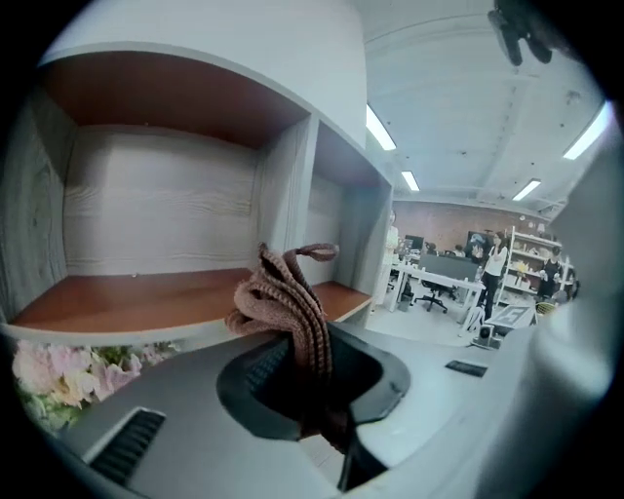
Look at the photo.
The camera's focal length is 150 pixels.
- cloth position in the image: <286, 298>
